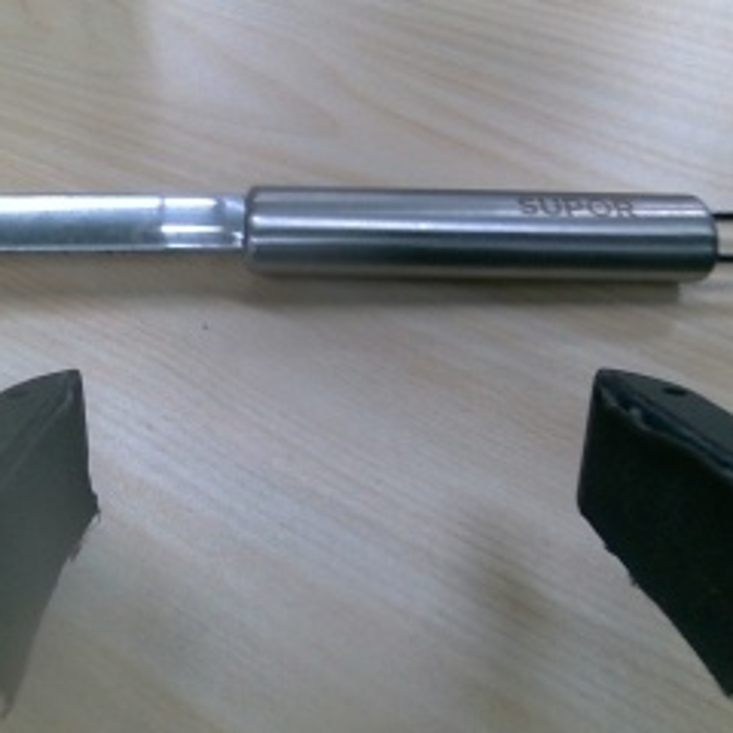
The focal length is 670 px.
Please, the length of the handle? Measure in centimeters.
9.9 centimetres
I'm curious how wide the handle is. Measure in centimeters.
1.8 centimetres
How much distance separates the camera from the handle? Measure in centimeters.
14.1 centimetres
